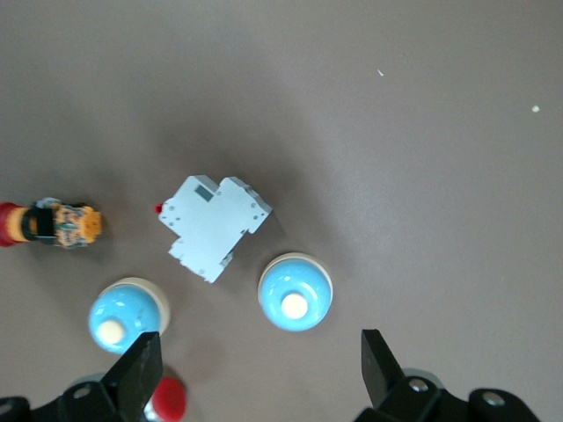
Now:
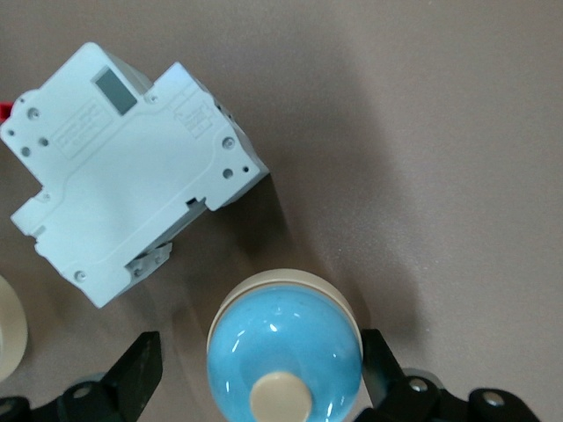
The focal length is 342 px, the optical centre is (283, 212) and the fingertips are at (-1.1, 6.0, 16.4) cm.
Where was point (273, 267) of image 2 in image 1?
[282, 253]
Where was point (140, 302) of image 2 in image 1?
[221, 282]
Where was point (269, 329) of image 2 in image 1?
[285, 279]
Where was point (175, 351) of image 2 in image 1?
[241, 299]
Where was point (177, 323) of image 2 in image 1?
[241, 287]
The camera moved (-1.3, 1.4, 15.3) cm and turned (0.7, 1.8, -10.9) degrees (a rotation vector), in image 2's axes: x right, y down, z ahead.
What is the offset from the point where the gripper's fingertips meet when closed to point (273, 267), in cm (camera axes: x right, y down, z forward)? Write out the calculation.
Same point in image 1: (282, 253)
Lens distortion: small
Corrected for the turn = (282, 253) rotated by (-0.7, -1.8, 10.9) degrees = (263, 255)
Shift in y = 255 - 267 = -12 px
Pixels from centre = 255 - 212 = 43 px
Depth = (focal length × move down - pixels from centre × move ahead) / shift = (342 × 1.4 - 43 × 15.3) / (-12) = (478.8 - 657.9) / (-12) = -179.1 / (-12) = 14.9 cm
Right of the camera = (x - centre x) × depth / focal length = (273 - 283) × 14.9 / 342 = -0.4 cm
Down from the camera = (y - centre y) × depth / focal length = (267 - 212) × 14.9 / 342 = 2.4 cm
Offset = (right, down, depth) - fingertips = (-0.4, 2.4, 14.9) - (-1.1, 6.0, 16.4) = (0.7, -3.6, -1.5) cm
Between the fingers? no
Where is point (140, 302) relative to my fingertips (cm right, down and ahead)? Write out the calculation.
Same point in image 1: (221, 282)
Lens distortion: small
Corrected for the turn = (221, 282) rotated by (-0.7, -1.8, 10.9) degrees = (197, 273)
Shift in x = 197 - 140 = 57 px
Pixels from centre = 197 - 283 = -86 px
Depth = (focal length × move right - pixels from centre × move ahead) / shift = (342 × (-1.3) - (-86) × 15.3) / 57 = (-444.6 - (-1315.8)) / 57 = 871.2 / 57 = 15.3 cm
Right of the camera = (x - centre x) × depth / focal length = (140 - 283) × 15.3 / 342 = -6.4 cm
Down from the camera = (y - centre y) × depth / focal length = (302 - 212) × 15.3 / 342 = 4.0 cm
Offset = (right, down, depth) - fingertips = (-6.4, 4.0, 15.3) - (-1.1, 6.0, 16.4) = (-5.3, -2.0, -1.1) cm
Between the fingers? no
